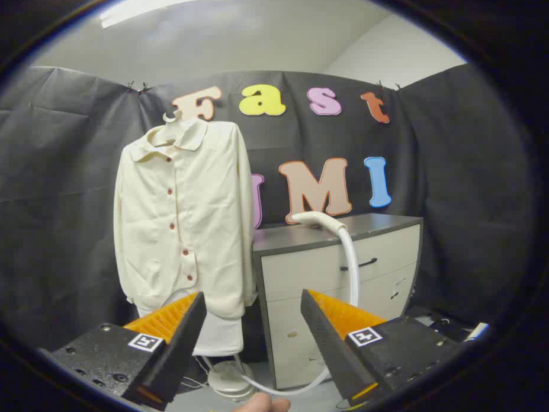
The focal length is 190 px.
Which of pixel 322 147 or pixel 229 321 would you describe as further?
pixel 322 147

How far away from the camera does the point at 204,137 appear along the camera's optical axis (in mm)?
474

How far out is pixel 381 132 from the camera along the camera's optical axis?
0.94 meters

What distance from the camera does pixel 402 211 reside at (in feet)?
3.13

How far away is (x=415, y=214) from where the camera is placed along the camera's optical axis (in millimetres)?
967

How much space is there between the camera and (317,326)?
0.324 ft

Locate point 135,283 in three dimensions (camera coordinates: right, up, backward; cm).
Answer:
(-37.8, -24.4, -39.0)

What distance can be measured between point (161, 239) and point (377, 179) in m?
1.02

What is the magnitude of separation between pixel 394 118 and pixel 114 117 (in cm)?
157.0

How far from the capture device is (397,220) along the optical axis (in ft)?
1.76

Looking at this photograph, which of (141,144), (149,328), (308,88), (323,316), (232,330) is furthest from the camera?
(308,88)

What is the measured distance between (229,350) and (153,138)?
0.73 metres

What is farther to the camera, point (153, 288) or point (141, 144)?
point (141, 144)

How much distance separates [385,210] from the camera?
3.137 ft

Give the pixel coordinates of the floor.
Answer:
[310,402]

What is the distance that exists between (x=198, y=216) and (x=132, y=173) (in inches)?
10.10

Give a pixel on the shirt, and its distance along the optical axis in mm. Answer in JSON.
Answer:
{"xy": [182, 217], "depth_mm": 442}

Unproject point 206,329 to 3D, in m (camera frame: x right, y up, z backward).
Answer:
(-0.167, -0.367, -0.380)

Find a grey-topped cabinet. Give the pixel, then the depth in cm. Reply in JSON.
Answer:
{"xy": [342, 272], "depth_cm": 44.6}

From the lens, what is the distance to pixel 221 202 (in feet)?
1.50
